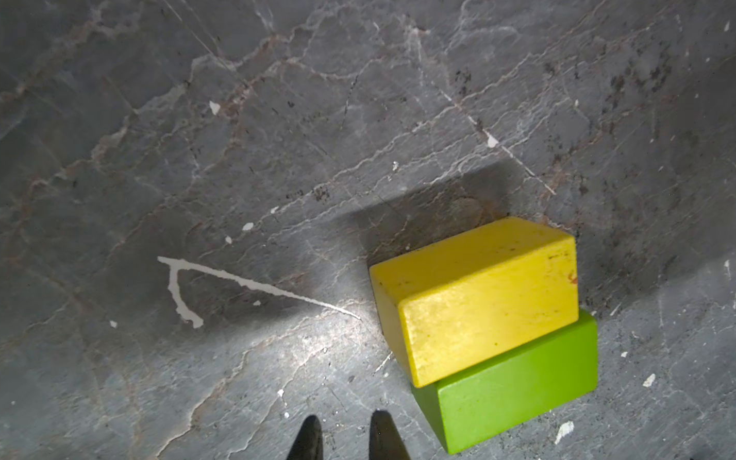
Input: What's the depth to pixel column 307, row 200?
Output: About 11.1 centimeters.
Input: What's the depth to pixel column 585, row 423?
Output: About 17.6 centimeters.
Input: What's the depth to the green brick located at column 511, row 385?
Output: About 11.3 centimeters.
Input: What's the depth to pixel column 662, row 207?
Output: About 15.7 centimeters.
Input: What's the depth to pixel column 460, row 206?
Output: About 12.8 centimeters.
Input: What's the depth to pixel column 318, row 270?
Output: About 11.7 centimeters.
